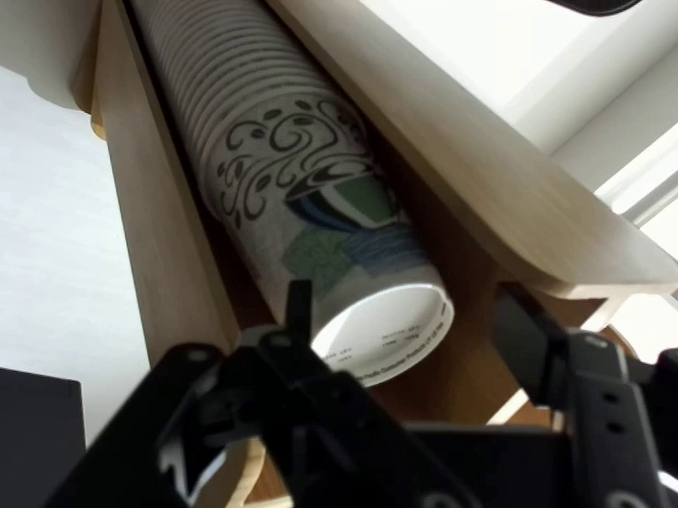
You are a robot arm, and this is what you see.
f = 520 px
Query: Which of these two is further from the camera: the spot at (310, 139), the spot at (78, 420)? Tell me briefly.
Result: The spot at (78, 420), I'd say.
Query: Which has the larger depth value, the topmost paper cup near (340, 212) or the spot at (216, 332)? Tell me briefly.
Result: Looks like the topmost paper cup near (340, 212).
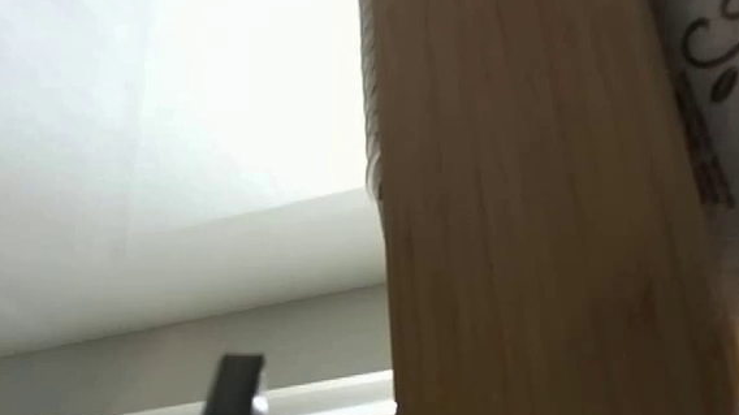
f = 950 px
Query: Which of these two is further from the camera: the spot at (432, 345), the spot at (188, 134)? Tell me briefly.
Result: The spot at (188, 134), I'd say.
Query: Which has the larger depth value, the spot at (93, 253) or the spot at (102, 39)? Tell me briefly.
Result: Looks like the spot at (93, 253).
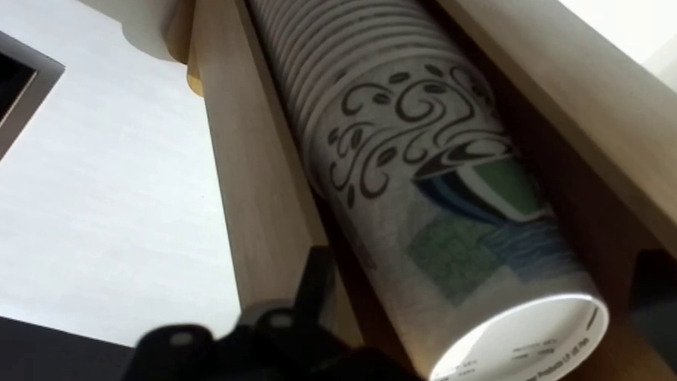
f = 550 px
Query: Which of these two is further from the camera: the nested cups near (344, 11), the white printed paper cup near (457, 222)? Tell me briefly.
Result: The nested cups, I'd say.
Query: Which has the larger depth value, the spot at (118, 282) or the spot at (12, 194)? Tell me briefly.
Result: Looks like the spot at (118, 282).
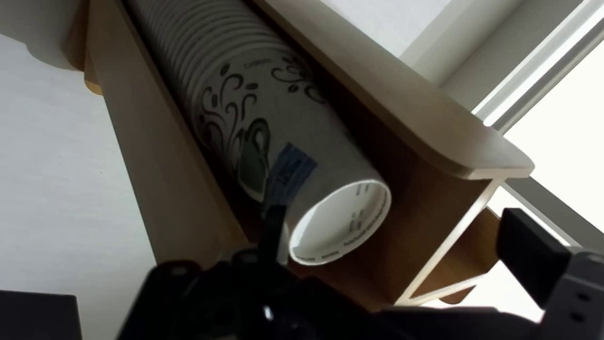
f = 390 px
Query: Which of these two is further from the camera: the top cup near (316, 161), the spot at (171, 17)? Tell me briefly.
Result: The spot at (171, 17), I'd say.
Query: Which has the larger depth value, the spot at (48, 244) or the spot at (564, 293)? Tell me briefly.
Result: Looks like the spot at (48, 244).
